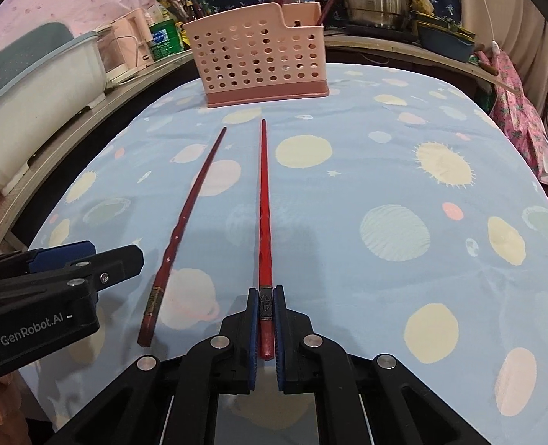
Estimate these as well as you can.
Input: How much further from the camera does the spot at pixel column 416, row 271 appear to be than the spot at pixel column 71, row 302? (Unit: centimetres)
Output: 6.7
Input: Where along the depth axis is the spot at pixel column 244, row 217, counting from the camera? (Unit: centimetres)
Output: 16.9
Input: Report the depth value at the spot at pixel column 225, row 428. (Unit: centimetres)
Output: 8.3
